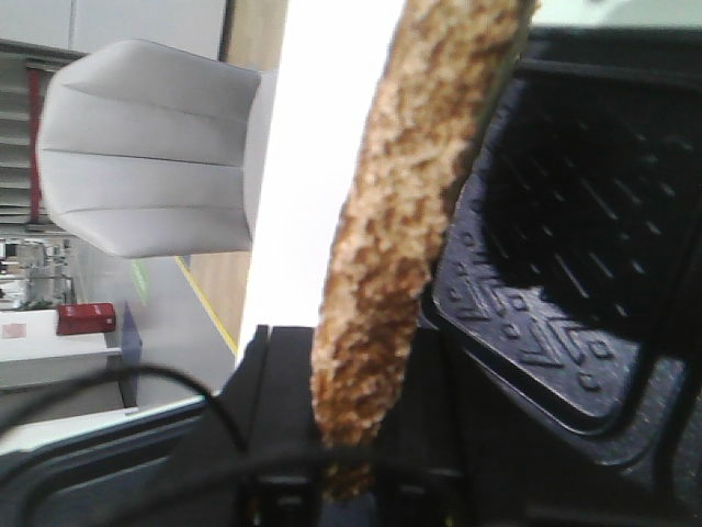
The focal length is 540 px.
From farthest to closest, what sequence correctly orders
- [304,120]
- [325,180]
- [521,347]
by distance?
[304,120] > [325,180] > [521,347]

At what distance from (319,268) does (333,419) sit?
34.4 centimetres

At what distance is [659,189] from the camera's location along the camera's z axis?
0.152 m

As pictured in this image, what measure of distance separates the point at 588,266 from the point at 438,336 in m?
0.086

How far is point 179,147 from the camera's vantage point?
1339 millimetres

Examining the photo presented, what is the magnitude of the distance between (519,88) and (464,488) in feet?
0.511

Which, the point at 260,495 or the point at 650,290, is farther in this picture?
the point at 650,290

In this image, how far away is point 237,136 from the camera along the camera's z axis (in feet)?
4.576

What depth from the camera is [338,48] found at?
1.340 ft

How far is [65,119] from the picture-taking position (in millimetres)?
1248

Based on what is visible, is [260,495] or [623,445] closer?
[260,495]

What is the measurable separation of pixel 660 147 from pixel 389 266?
0.115m

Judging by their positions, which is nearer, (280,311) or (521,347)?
(521,347)

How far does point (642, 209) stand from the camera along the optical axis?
0.156 metres

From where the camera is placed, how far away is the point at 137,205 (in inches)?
50.67

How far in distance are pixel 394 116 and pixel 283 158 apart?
42.6 centimetres

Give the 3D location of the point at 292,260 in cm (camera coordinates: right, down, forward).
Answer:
(-5.2, 1.9, 46.9)

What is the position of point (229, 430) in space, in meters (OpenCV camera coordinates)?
(-0.018, 0.028, 0.079)

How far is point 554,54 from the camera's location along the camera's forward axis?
0.181 meters

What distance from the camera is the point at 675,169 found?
148mm

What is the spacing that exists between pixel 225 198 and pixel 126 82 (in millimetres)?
347

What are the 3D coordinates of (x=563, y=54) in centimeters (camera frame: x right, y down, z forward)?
(6.9, -6.1, 17.8)

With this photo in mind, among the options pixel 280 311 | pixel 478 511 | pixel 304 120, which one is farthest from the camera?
pixel 280 311
